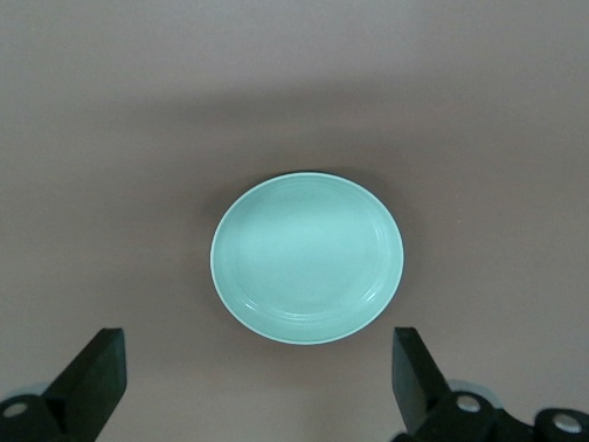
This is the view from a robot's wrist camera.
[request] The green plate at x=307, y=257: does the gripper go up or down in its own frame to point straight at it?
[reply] down
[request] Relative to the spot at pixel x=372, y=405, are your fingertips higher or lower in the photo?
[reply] higher
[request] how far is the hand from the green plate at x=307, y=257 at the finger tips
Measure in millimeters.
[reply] 325
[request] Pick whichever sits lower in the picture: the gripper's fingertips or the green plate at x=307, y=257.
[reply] the gripper's fingertips
